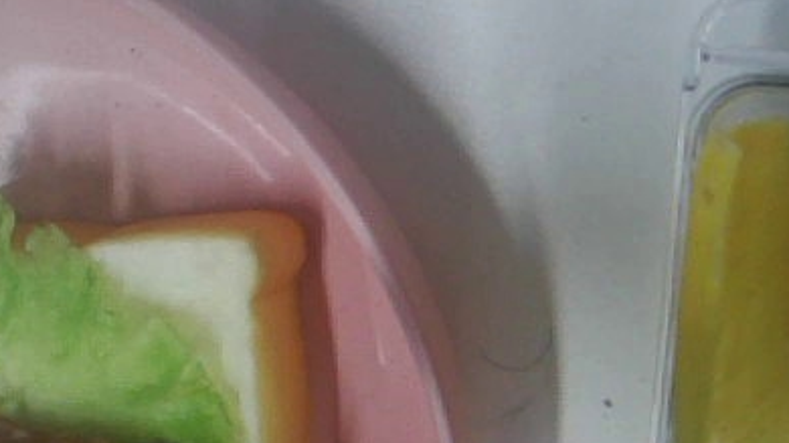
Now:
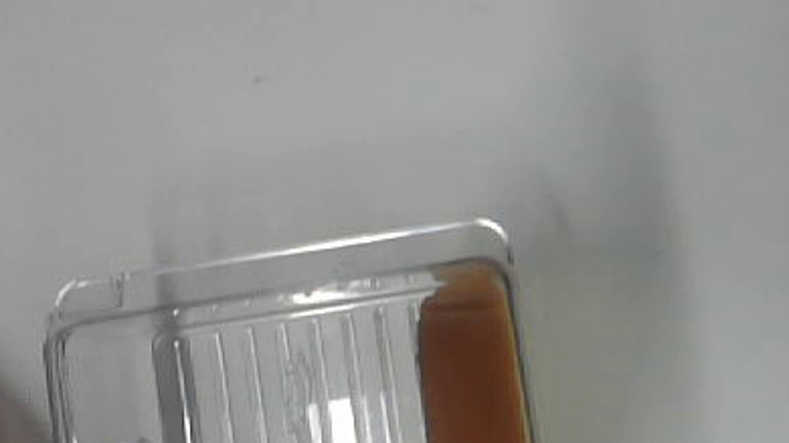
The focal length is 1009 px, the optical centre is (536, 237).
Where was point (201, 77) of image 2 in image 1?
out of view
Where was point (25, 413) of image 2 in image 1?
[479, 187]
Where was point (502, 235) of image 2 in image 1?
out of view
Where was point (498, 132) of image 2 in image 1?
out of view
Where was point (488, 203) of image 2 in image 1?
out of view
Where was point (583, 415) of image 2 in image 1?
out of view
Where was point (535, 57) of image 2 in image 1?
out of view
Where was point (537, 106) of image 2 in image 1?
out of view
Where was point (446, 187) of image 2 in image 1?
out of view
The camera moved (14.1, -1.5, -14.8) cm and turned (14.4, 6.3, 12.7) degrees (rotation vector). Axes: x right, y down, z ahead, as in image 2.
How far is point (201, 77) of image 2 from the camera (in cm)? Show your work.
Same point in image 1: out of view, so can't triangulate
Depth by eye ≈ 34.2 cm
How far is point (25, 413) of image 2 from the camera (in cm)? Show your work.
Same point in image 1: (479, 187)
Lens distortion: small
Without the rotation = (479, 187) rotated by (-14.4, -6.3, -12.7) degrees = (383, 470)
Parallax in x = 383 − 25 = 358 px
Pixels from centre = 383 − 536 = -153 px
Depth = (focal length × move right − pixels from centre × move ahead) / parallax = (1009 × 14.1 − (-153) × (-14.8)) / 358 = (14226.9 − 2264.4) / 358 = 11962.5 / 358 = 33.4 cm
